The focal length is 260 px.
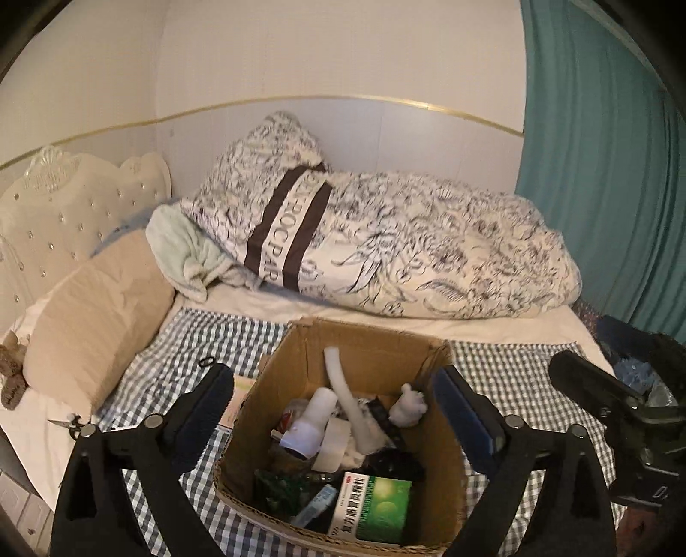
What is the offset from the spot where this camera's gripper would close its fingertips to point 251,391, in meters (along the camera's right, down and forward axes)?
(-0.089, 0.073, 0.137)

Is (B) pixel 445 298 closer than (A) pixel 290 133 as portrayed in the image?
Yes

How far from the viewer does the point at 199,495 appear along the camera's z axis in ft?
0.83

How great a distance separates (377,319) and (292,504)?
1.446 feet

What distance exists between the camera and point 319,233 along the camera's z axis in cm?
56.4

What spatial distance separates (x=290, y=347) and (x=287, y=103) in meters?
1.21

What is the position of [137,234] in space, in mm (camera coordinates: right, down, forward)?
(-586, -179, 625)

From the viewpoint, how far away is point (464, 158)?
3.351 feet

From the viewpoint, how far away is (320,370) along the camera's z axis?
42.8cm

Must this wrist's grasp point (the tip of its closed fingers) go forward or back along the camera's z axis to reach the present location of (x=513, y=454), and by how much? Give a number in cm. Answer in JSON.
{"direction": "back", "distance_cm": 7.8}

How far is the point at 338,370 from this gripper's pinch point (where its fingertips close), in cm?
27.5

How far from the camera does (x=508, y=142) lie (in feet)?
3.00

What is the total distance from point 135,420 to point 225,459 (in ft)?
0.86

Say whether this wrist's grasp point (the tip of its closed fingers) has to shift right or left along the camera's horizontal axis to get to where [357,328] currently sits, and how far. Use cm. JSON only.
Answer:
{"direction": "right", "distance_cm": 3.5}

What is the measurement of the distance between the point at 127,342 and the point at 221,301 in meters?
0.29

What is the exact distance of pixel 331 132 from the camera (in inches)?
42.57

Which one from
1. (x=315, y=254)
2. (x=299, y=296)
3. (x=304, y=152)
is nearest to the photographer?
(x=315, y=254)

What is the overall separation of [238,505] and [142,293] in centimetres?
53.8

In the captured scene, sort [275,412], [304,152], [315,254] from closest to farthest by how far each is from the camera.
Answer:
[275,412] → [315,254] → [304,152]

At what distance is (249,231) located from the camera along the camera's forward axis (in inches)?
22.23

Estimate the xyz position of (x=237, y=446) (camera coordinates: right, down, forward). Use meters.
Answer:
(-0.097, 0.155, 0.225)

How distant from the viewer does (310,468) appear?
28.6 centimetres

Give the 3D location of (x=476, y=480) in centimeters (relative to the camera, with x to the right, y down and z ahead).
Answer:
(21.8, 28.3, 28.2)

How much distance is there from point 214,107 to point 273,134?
27.13 inches

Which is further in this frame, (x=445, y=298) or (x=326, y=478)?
(x=445, y=298)

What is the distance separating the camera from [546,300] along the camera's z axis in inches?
23.25

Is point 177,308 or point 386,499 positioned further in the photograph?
point 177,308
